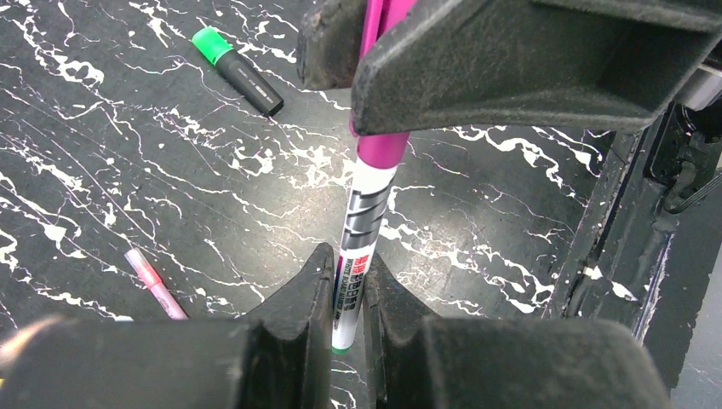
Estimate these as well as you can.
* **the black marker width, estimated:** 2.8 centimetres
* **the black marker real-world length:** 11.0 centimetres
